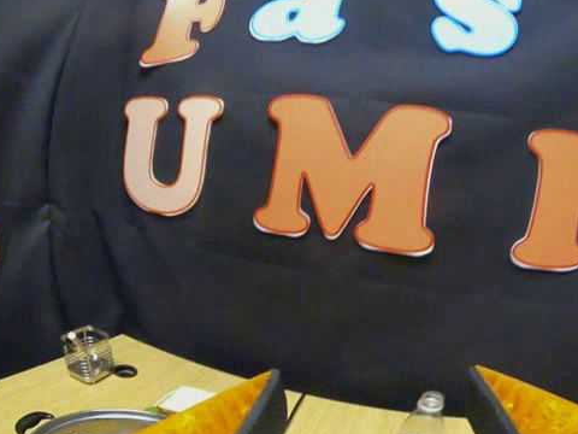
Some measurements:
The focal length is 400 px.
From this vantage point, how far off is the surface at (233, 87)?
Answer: 72.6 cm
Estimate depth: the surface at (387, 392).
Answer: 65.1 cm
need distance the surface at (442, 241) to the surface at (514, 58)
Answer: 37.8 cm
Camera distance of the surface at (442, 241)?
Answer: 60.0 cm
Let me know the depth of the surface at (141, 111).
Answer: 82.3 cm
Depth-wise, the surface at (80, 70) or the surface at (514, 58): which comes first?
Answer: the surface at (514, 58)
